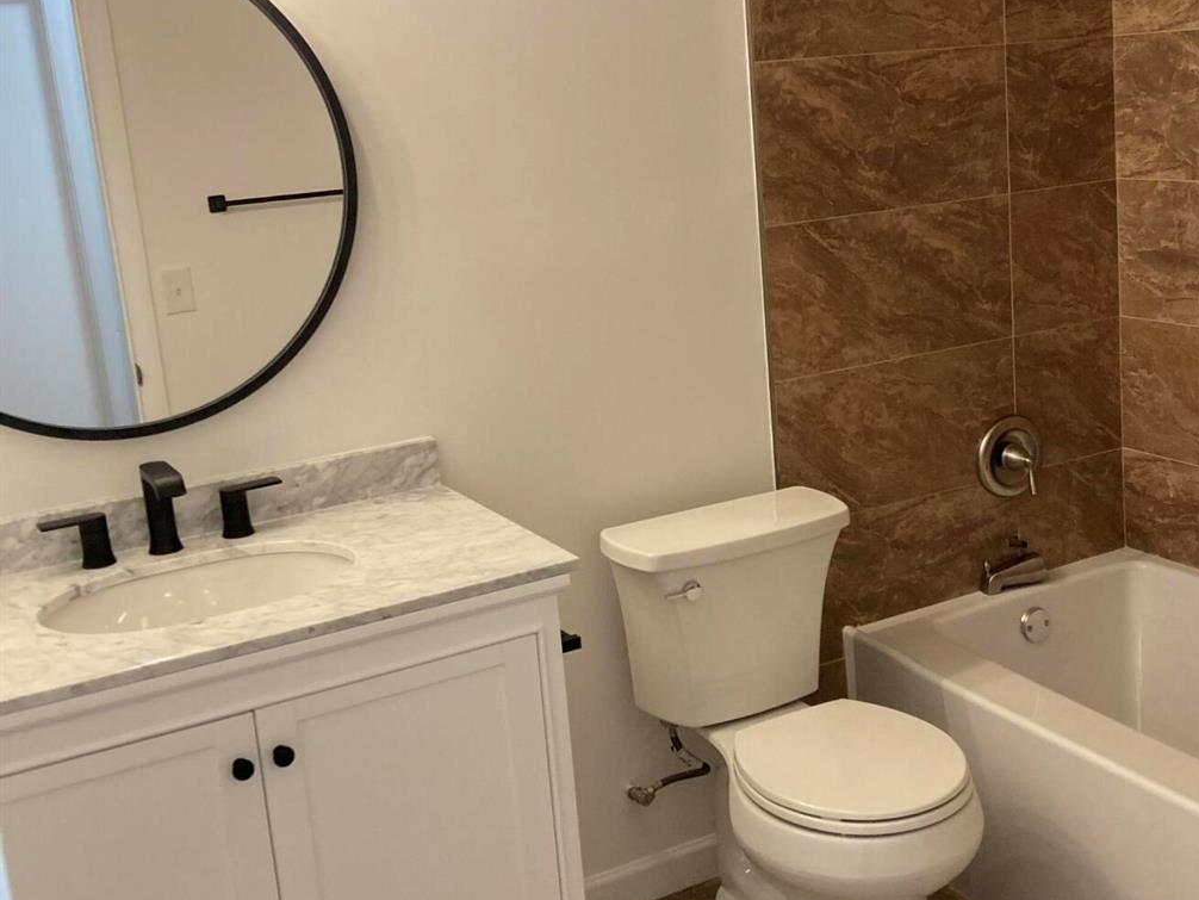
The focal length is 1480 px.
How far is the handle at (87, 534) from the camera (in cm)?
223.3
